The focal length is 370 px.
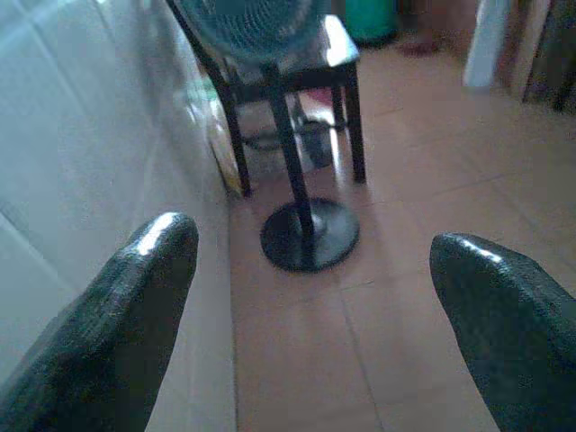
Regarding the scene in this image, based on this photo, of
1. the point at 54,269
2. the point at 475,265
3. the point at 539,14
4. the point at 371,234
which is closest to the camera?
the point at 475,265

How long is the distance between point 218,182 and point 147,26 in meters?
0.471

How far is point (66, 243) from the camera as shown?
329 millimetres

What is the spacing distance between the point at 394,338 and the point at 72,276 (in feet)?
2.280

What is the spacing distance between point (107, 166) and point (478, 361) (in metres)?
0.446

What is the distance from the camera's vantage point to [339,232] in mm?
1015

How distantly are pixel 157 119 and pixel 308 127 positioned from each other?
492 millimetres

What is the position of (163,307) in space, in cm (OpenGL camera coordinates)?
(-2.8, -2.0, -7.9)

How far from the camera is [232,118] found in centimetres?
103.2

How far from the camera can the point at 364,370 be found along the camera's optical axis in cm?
79.4

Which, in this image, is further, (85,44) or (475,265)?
(85,44)

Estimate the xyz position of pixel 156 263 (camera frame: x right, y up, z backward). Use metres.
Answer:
(-0.027, -0.010, -0.074)

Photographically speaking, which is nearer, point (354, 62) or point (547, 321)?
point (547, 321)

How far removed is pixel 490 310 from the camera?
0.076 m

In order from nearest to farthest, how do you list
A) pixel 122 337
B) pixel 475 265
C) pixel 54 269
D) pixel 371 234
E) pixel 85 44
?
pixel 122 337, pixel 475 265, pixel 54 269, pixel 85 44, pixel 371 234

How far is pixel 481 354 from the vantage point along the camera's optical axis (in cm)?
7.9

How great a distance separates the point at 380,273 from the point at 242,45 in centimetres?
62.8

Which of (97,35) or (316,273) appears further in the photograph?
(316,273)

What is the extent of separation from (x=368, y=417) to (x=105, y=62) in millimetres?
776

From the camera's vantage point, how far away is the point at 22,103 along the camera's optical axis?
0.313m

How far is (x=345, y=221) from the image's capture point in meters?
1.041

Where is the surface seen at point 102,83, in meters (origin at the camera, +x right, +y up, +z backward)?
(-0.242, 0.169, -0.469)

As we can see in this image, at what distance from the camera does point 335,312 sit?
0.886 meters
